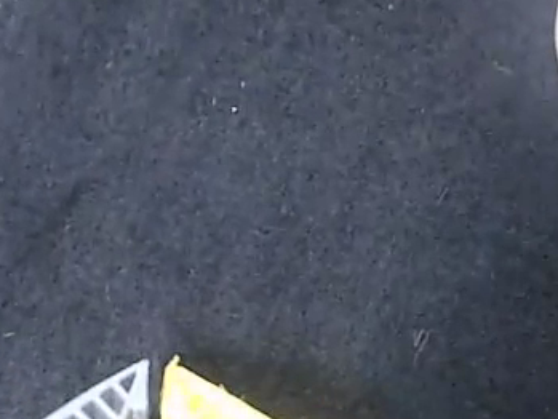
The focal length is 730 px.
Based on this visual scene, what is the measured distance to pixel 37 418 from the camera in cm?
12.6

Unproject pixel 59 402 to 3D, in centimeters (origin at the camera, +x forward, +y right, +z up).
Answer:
(12.7, -4.0, -3.5)

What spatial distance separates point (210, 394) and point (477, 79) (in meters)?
0.081

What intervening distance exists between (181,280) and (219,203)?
0.016m

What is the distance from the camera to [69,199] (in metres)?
0.134

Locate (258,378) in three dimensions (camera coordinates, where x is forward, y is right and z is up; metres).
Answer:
(0.134, -0.004, -0.031)

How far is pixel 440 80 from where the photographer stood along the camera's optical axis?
14.8cm

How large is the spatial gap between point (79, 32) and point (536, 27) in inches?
3.48

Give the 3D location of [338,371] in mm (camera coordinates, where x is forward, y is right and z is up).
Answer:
(137, 11, -30)

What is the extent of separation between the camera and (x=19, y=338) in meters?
0.128

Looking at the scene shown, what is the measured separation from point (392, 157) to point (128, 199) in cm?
5.1

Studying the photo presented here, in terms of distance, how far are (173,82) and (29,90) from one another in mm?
27

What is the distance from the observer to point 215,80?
0.463 feet

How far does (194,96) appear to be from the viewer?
14.0 cm

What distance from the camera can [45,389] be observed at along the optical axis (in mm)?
127

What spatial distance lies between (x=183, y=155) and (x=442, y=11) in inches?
2.27

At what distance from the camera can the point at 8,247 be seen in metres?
0.130

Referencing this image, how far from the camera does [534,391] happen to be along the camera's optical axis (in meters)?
0.142
